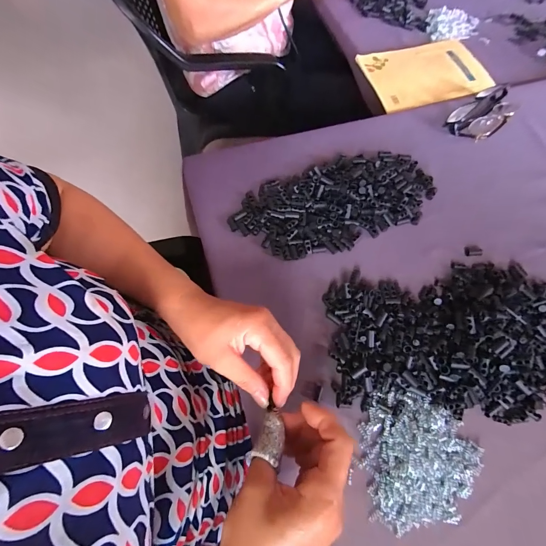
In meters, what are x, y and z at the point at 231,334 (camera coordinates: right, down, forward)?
(-0.036, 0.053, 0.256)

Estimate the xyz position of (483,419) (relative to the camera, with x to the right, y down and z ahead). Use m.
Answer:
(0.220, 0.153, 0.311)

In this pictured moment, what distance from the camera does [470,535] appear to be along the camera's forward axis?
0.28 metres

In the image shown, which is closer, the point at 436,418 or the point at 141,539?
the point at 141,539

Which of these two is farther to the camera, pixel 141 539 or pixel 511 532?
pixel 511 532

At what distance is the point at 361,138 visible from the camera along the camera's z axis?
1.454ft

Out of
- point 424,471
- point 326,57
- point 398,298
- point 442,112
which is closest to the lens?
point 424,471

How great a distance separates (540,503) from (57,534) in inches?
16.09

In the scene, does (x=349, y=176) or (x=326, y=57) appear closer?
(x=349, y=176)

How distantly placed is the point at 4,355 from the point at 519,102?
0.72 meters

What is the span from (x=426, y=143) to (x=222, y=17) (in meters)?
0.40

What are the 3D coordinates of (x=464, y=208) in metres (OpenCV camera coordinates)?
(0.266, -0.090, 0.414)

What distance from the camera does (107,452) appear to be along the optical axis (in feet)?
0.60

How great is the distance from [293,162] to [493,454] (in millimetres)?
416

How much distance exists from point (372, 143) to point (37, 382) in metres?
0.47

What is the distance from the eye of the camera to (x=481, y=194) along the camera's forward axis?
0.42 metres

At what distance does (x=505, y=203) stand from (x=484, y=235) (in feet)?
0.22

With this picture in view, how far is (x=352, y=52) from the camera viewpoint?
597 mm

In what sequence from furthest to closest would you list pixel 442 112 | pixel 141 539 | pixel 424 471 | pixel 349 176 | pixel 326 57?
pixel 326 57
pixel 442 112
pixel 349 176
pixel 424 471
pixel 141 539

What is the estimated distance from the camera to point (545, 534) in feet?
0.93

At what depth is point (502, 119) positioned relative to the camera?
469mm

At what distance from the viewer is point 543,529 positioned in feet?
0.94

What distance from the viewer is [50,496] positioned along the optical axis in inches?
6.23
